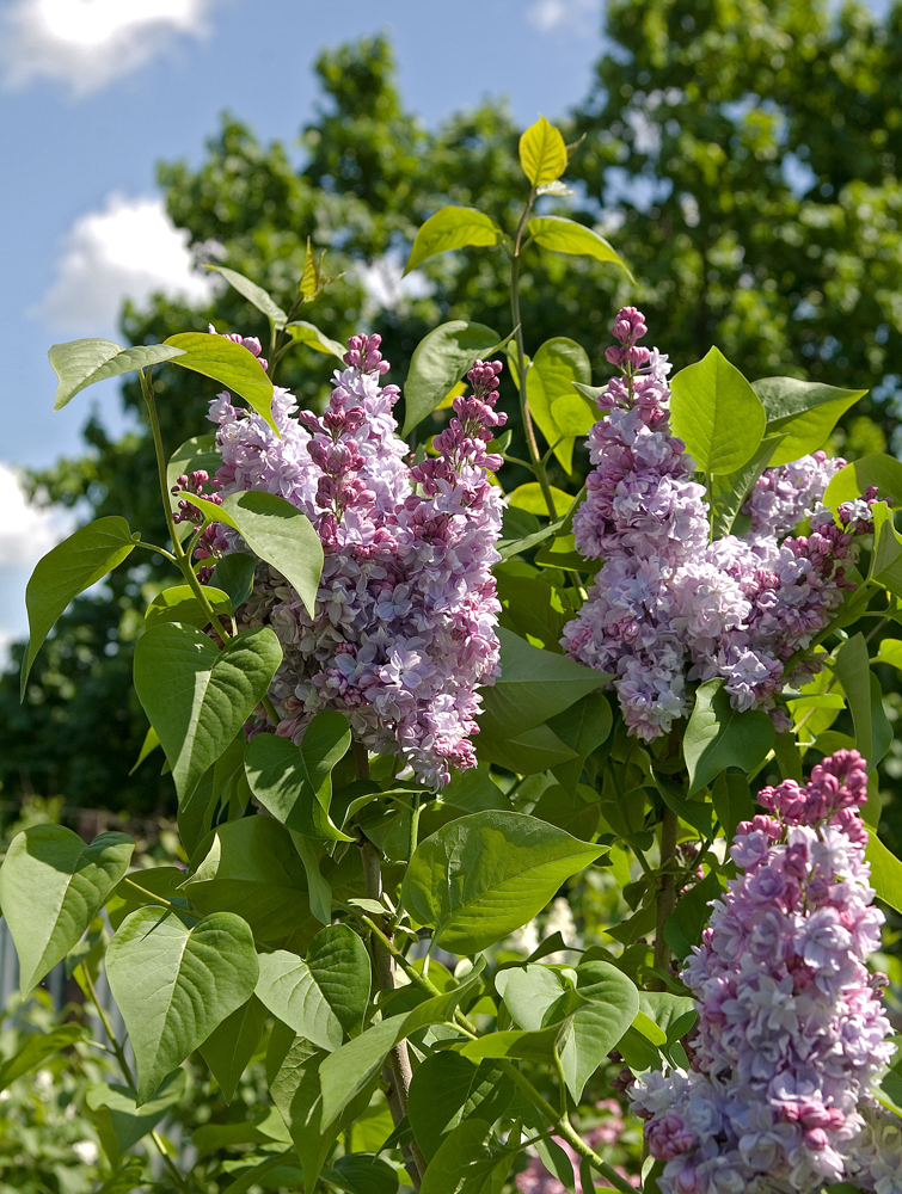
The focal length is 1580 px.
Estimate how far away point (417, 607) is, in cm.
69.4
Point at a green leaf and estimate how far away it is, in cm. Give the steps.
Position in the image: (488, 876)
Edge pixels: (406, 908), (600, 848)
Size in pixels = sqrt((600 - 406)^2 + (908 - 848)^2) = 203 px
True size: about 8.3 cm
Depth = focal length * true size / size in pixels = 1580 * 8.3 / 203 = 64.6 cm
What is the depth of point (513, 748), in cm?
74.6
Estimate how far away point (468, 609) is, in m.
0.69
